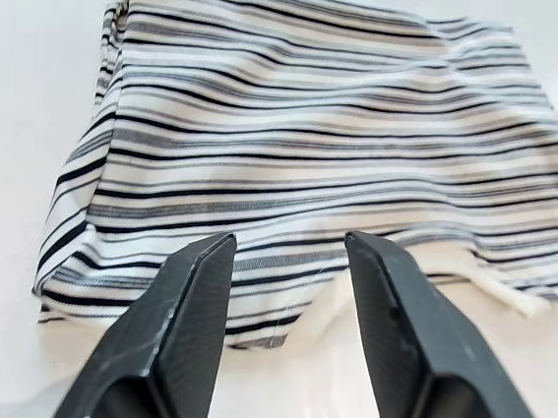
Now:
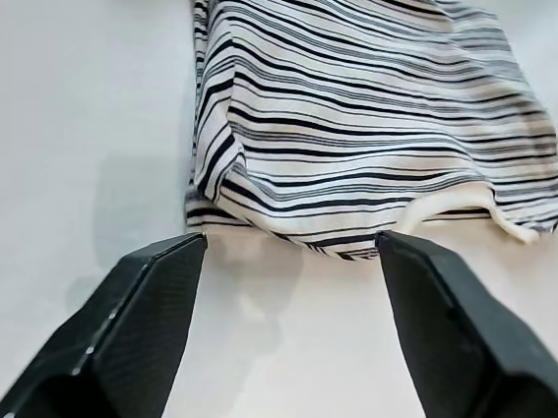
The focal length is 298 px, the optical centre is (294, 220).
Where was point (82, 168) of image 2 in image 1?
out of view
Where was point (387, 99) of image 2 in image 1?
[337, 145]
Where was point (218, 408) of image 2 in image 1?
out of view
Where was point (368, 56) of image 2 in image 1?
[320, 97]
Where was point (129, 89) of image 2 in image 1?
[30, 148]
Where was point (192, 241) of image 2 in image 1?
on the gripper
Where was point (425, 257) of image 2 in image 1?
on the gripper
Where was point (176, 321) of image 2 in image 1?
on the gripper
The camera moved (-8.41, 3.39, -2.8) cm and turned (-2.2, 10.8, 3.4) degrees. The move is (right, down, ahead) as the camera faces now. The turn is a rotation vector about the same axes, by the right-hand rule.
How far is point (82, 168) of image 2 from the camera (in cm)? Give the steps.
In image 1: out of view, so can't triangulate
Depth ~ 13.5 cm
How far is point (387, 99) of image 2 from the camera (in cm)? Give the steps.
In image 1: (337, 145)
Lens distortion: small
Without the rotation = (337, 145) rotated by (2.2, -10.8, -3.4) degrees = (276, 133)
Parallax in x = 276 - 387 = -111 px
Pixels from centre = 276 - 294 = -18 px
Depth = (focal length * move right - pixels from centre * move ahead) / parallax = (298 * (-8.41) - (-18) * (-2.8)) / (-111) = (-2506.18 - 50.4) / (-111) = -2556.58 / (-111) = 23.0 cm
